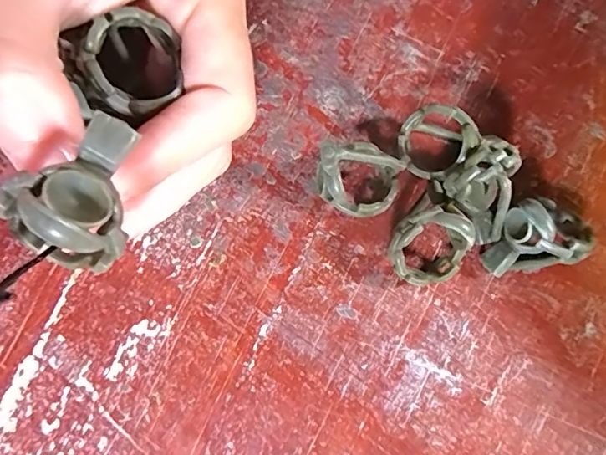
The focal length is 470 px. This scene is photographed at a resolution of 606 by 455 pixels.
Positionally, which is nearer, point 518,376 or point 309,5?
point 518,376

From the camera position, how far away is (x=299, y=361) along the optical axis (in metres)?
0.15

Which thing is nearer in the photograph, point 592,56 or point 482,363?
point 482,363

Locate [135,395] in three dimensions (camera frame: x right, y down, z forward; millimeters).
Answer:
(-51, 51, 143)

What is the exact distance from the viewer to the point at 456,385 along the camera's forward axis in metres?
0.15

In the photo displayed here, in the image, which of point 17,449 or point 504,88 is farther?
point 504,88

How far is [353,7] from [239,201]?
0.09 m

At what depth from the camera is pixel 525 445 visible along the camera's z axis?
14.3 centimetres

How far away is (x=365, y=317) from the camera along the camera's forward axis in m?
0.15

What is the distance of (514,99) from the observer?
0.17 metres

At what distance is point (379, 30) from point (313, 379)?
126 millimetres

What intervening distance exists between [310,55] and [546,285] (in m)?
0.11

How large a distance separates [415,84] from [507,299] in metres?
0.08

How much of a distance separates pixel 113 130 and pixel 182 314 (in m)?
0.08

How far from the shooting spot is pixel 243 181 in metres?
0.16

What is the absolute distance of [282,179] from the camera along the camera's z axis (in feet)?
0.52

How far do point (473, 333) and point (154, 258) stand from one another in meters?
0.11

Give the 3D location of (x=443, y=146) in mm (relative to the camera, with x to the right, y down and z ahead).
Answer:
(49, -28, 164)

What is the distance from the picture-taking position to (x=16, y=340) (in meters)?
0.14

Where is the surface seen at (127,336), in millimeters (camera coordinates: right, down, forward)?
(-55, 34, 147)

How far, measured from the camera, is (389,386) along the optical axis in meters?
0.14
